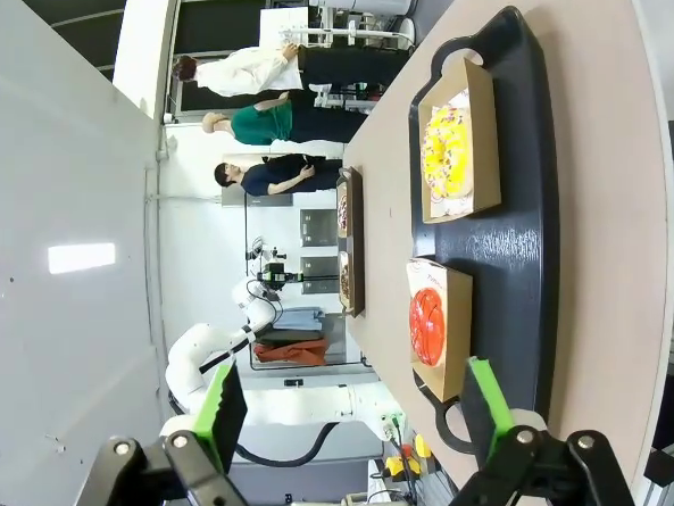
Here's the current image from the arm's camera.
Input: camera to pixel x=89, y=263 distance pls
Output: approx. 2.71 metres
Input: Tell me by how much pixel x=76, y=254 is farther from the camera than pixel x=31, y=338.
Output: approx. 0.66 metres
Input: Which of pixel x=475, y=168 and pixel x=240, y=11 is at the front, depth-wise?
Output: pixel x=475, y=168
